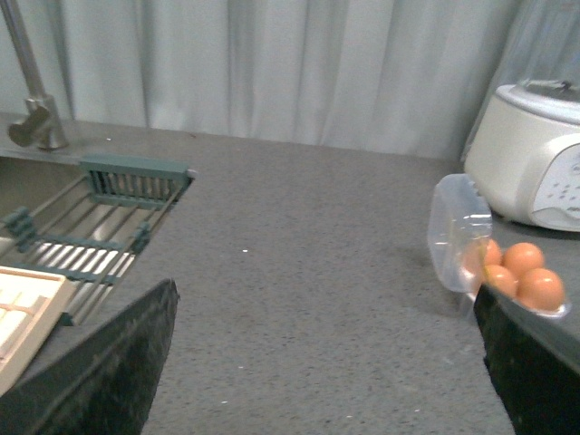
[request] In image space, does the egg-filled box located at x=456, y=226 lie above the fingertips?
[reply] Yes
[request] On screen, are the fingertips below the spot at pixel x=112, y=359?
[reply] No
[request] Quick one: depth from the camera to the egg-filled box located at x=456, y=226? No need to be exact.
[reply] About 12 in
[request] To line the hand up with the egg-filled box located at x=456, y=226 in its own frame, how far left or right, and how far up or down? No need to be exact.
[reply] 5 in to the right, 4 in down
